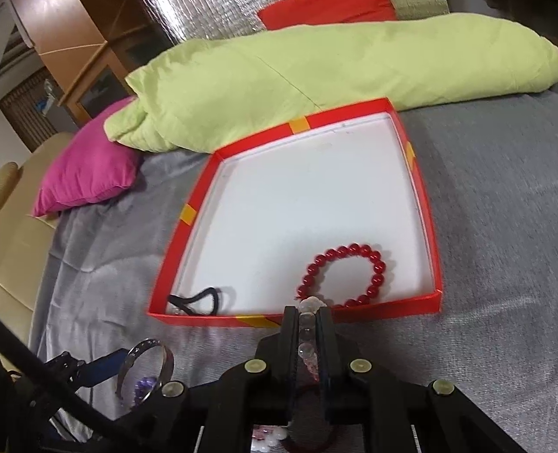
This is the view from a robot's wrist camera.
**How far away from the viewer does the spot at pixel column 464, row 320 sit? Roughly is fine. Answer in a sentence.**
The spot at pixel column 464, row 320 sits about 14 cm away.

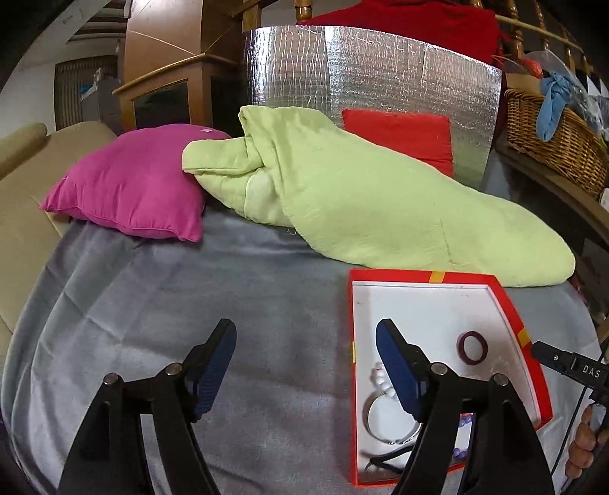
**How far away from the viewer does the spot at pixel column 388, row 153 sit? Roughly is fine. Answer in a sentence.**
The spot at pixel column 388, row 153 sits about 35 cm away.

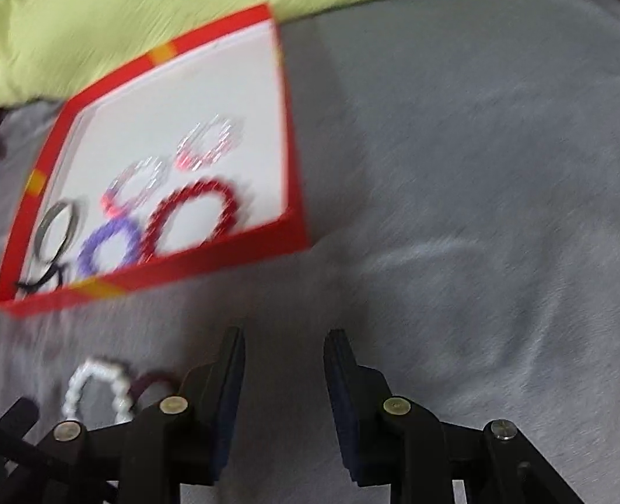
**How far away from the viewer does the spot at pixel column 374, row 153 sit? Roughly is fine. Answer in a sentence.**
The spot at pixel column 374, row 153 sits about 20 cm away.

